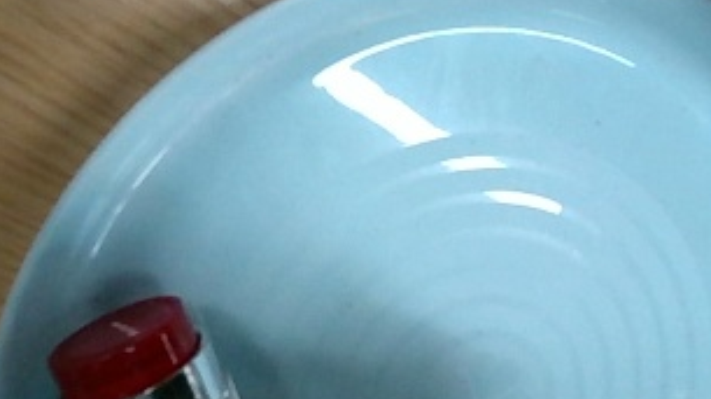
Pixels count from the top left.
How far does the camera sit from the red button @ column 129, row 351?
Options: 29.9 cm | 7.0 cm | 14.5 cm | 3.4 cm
14.5 cm
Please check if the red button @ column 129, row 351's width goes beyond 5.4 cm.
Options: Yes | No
No
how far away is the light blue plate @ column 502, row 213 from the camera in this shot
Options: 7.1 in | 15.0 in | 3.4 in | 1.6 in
7.1 in
